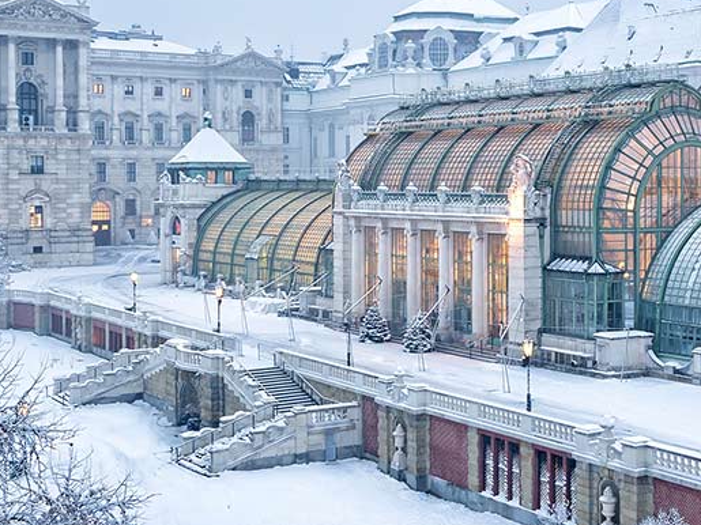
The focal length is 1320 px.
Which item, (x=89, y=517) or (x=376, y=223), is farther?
(x=376, y=223)

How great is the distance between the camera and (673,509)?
3611 centimetres

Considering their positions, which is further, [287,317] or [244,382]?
[287,317]

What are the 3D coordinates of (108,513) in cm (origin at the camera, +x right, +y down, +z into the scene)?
(-350, 363, 1922)

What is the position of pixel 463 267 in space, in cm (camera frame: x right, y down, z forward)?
(527, 22, 6131)

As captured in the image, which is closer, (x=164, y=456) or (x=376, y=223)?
(x=164, y=456)

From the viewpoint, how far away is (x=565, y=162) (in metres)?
58.4

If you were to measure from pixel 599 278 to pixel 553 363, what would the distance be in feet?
13.5

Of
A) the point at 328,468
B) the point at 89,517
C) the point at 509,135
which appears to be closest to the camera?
the point at 89,517

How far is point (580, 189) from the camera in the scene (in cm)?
5675

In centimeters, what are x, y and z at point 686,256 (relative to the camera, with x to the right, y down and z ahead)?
(1414, -25, 5500)

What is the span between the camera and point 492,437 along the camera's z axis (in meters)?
43.8

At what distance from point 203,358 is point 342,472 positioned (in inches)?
470

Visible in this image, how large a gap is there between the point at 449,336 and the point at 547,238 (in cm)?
727

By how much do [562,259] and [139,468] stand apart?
20.2 meters

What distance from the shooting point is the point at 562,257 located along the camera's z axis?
188ft

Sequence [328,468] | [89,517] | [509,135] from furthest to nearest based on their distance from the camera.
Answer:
[509,135] > [328,468] > [89,517]

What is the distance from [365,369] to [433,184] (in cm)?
1604

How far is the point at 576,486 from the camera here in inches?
1559

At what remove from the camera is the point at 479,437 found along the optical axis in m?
44.5

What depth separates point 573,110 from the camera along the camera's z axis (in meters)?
62.1

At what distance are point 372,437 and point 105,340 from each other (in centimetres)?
3174

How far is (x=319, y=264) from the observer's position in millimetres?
78243
